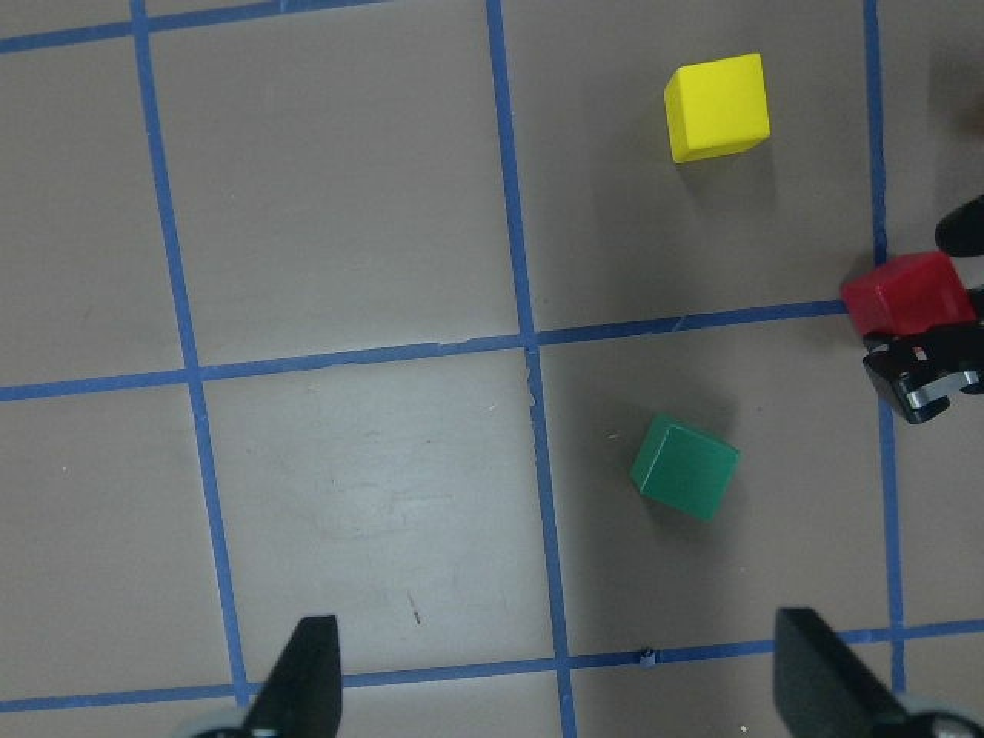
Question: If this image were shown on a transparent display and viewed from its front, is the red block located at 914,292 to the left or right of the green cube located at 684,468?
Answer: right

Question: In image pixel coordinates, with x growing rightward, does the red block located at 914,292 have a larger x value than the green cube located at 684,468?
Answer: yes

